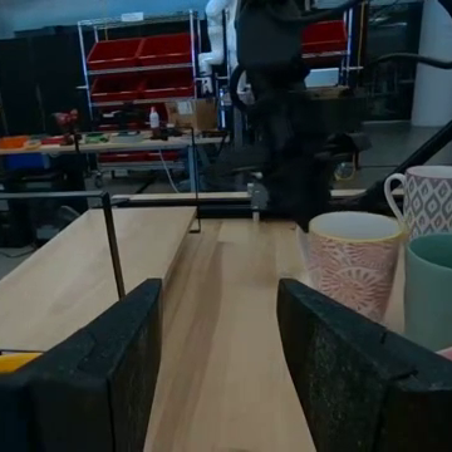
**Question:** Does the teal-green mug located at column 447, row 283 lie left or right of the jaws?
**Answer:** Right.

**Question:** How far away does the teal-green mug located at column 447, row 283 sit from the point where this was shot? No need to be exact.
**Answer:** Approximately 32 cm.

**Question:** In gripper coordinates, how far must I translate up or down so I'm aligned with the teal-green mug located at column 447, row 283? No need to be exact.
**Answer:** 9 cm down.

